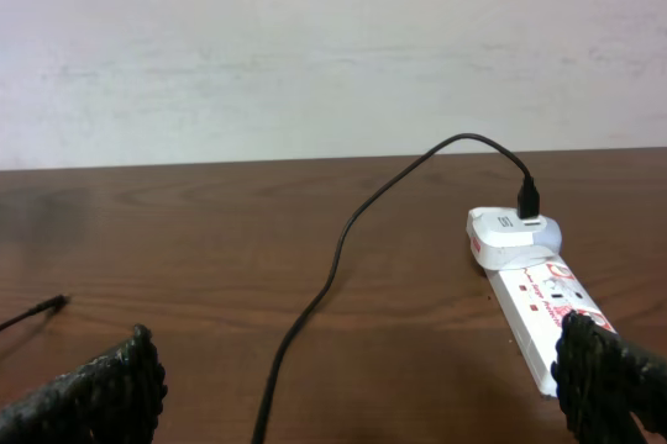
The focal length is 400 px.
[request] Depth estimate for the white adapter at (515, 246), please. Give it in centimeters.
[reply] 32.0
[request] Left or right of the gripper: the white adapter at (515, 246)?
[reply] right
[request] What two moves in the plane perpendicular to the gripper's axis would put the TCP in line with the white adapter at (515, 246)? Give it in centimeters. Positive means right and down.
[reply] 13.3, 8.1
